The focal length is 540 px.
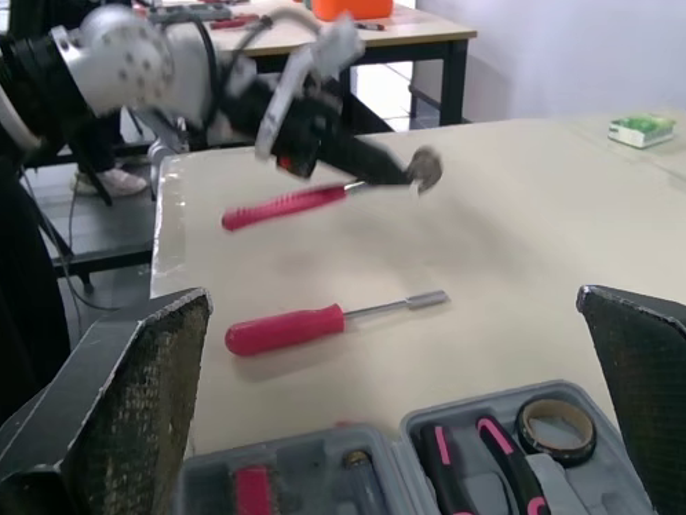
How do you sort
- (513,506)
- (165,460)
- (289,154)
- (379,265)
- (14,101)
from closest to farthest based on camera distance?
(165,460), (513,506), (14,101), (289,154), (379,265)

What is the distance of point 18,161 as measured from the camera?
1.134 feet

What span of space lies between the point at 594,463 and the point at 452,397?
89mm

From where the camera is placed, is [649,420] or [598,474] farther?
[598,474]

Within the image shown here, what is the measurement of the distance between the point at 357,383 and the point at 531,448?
0.114 metres

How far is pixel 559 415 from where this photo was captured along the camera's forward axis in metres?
0.316

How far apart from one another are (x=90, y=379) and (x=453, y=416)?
27.4 cm

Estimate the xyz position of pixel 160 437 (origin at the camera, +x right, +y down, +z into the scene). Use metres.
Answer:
(-0.025, 0.025, 0.074)

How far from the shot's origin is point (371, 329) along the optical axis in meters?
0.400

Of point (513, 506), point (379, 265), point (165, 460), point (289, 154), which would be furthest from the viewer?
point (379, 265)

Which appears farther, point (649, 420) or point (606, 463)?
point (606, 463)

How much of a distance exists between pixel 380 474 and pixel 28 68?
0.316 m

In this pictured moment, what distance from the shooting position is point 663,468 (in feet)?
0.248

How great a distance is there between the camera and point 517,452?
28.6 centimetres

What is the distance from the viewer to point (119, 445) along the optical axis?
63 mm

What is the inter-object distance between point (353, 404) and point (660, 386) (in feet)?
0.903

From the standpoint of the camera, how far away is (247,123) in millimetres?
398

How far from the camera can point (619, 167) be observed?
663 mm

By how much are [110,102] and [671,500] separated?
37.7 centimetres

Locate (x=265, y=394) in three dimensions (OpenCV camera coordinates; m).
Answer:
(-0.051, 0.089, 0.348)

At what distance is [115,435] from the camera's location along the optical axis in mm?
62

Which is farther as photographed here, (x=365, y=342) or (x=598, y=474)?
(x=365, y=342)

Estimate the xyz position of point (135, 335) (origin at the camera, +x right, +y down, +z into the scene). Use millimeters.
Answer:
(-27, 10, 69)
